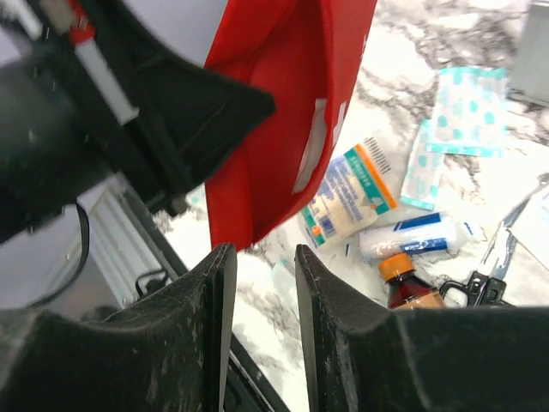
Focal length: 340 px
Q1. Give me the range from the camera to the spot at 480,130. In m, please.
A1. 0.310 metres

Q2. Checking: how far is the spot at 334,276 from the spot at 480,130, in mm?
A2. 287 millimetres

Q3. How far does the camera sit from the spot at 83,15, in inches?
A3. 4.1 inches

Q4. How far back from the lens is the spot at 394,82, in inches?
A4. 14.3 inches

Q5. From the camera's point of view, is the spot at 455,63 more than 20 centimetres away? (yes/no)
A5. yes

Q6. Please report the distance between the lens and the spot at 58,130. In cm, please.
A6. 11.9 centimetres

